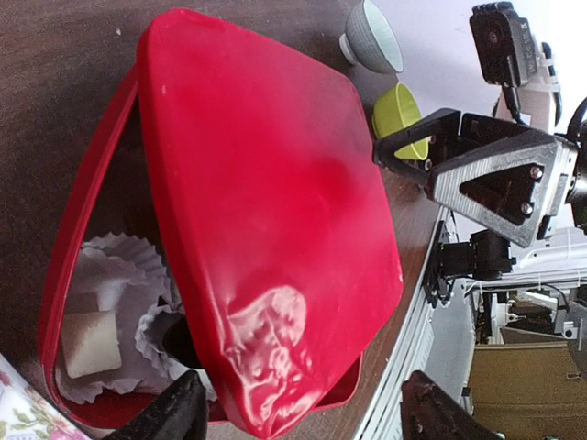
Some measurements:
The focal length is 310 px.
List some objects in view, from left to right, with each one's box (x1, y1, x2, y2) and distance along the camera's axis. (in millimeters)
1. white crumpled paper: [56, 234, 171, 403], 124 mm
2. white square block: [61, 311, 122, 379], 104 mm
3. white crumpled paper: [136, 302, 217, 401], 129 mm
4. white bowl: [339, 0, 404, 73], 313 mm
5. black object: [470, 2, 537, 88], 130 mm
6. black object: [502, 86, 526, 125], 157 mm
7. black object: [541, 42, 562, 126], 138 mm

